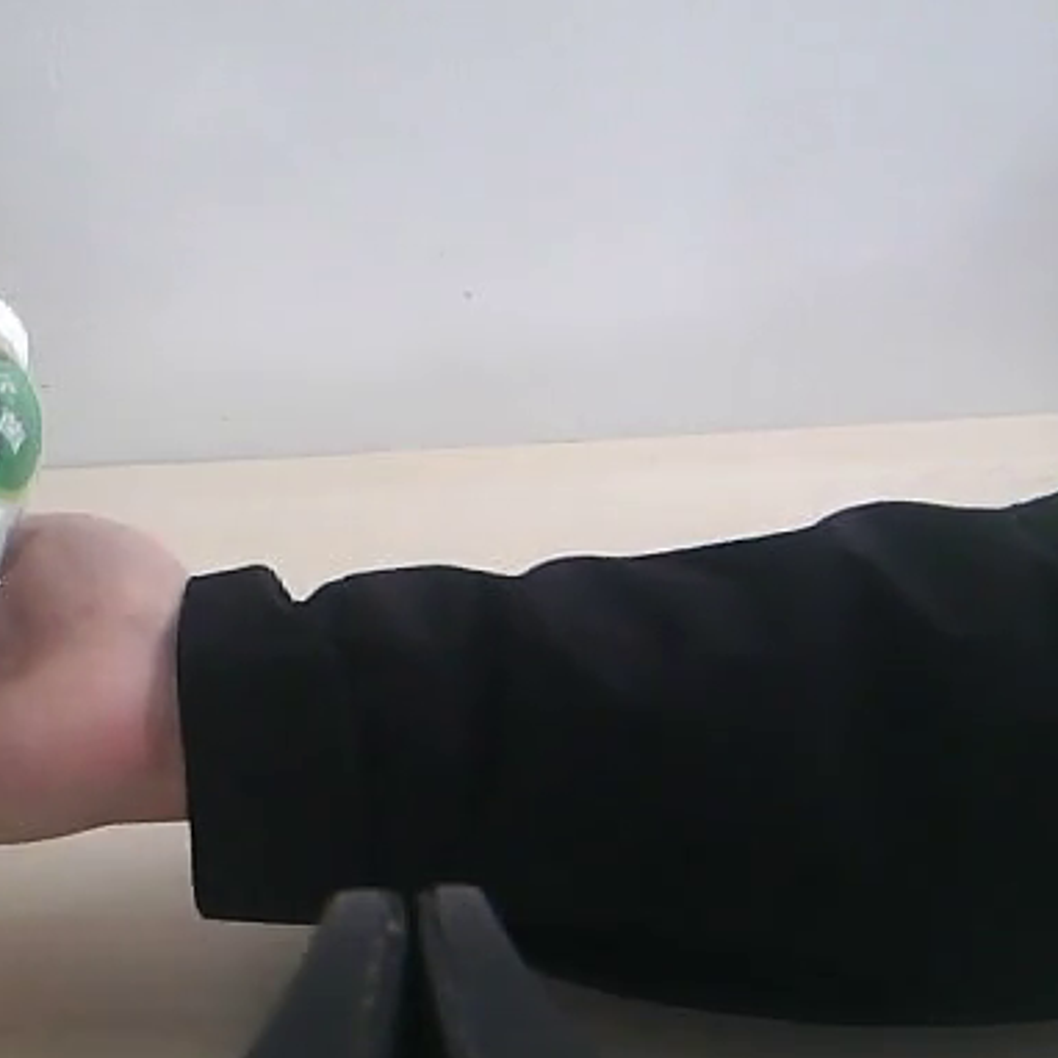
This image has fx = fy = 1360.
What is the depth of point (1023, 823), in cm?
28.0
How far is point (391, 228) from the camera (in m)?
0.65
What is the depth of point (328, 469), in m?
0.69
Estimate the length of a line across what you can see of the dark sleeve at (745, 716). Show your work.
Physical size ≈ 10.9 cm
Edges: (728, 544), (775, 1012)
Size in the image = sqrt((775 - 728)^2 + (1012 - 544)^2) = 470 px
